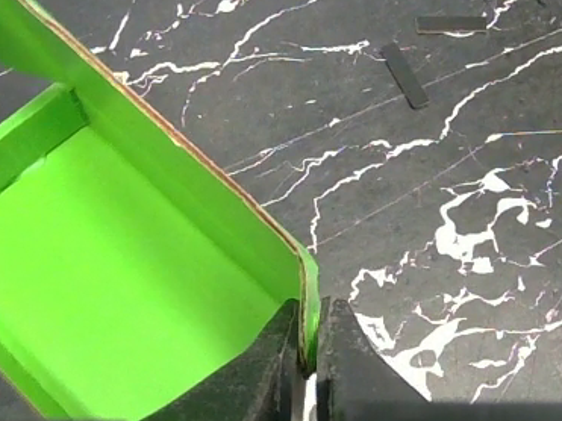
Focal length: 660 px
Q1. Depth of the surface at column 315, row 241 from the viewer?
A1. 24.0 centimetres

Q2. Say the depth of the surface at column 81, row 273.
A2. 23.4 centimetres

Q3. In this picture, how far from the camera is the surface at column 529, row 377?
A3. 22.0 centimetres

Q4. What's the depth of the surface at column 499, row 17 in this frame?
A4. 27.5 centimetres

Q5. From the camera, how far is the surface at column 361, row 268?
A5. 23.6 centimetres

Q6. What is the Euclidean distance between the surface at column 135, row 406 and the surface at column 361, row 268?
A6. 9.0 centimetres

